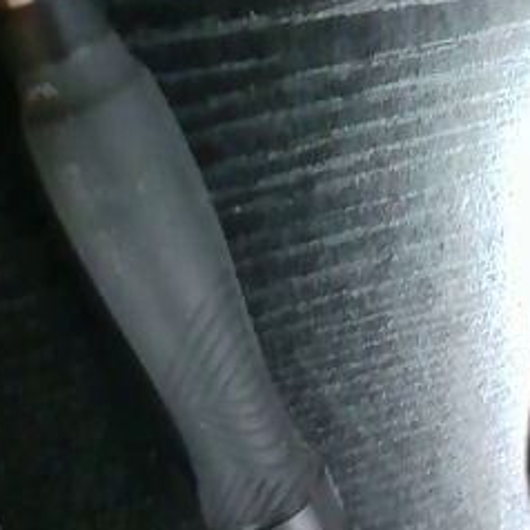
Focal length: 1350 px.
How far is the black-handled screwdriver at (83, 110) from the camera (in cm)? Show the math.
True size ≈ 2.0 cm
Endpoints: (25, 137), (153, 79)
Size in pixels = √((153 - 25)² + (137 - 79)²) = 141 px
Distance from the camera = focal length · true size / size in pixels = 1350 · 2.0 / 141 = 19.1 cm
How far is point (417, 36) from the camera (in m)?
0.22
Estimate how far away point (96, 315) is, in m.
0.21
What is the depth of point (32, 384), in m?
0.21
